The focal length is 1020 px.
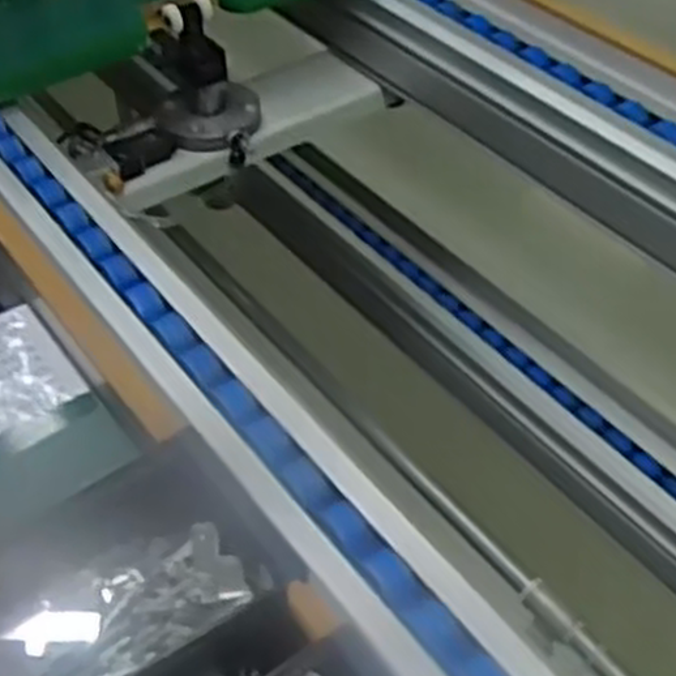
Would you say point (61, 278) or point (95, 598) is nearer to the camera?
point (95, 598)

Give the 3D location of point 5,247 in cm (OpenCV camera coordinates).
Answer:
(-22.5, -6.1, 69.0)

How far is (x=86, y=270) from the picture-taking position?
69.7 centimetres

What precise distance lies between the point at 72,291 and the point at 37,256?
0.142 feet

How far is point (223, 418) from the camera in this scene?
1.988 ft

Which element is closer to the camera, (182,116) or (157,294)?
(157,294)

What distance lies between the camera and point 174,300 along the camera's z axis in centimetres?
68.1

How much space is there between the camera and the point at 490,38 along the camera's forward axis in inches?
36.35

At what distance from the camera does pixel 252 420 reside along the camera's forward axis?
599 mm

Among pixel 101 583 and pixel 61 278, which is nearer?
pixel 101 583

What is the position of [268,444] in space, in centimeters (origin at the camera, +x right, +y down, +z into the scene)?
(-4.0, 6.1, 58.9)

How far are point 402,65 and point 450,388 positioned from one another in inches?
15.58

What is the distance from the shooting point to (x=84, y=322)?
65.9 centimetres

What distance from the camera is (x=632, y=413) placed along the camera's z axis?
1.093 meters

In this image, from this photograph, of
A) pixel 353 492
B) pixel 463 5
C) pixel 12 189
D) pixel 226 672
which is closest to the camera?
pixel 226 672

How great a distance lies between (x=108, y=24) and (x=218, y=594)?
0.734 meters

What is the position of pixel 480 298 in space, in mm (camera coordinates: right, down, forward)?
(172, -48, 1230)

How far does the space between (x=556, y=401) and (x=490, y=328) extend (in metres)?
0.119

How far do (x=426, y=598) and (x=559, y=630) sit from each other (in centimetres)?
50.1

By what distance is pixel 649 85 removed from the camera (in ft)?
2.785

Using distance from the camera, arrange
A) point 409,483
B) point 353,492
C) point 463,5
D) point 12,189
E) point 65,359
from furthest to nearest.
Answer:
point 409,483
point 463,5
point 12,189
point 65,359
point 353,492

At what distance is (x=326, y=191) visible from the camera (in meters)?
1.316

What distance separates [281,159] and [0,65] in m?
0.437
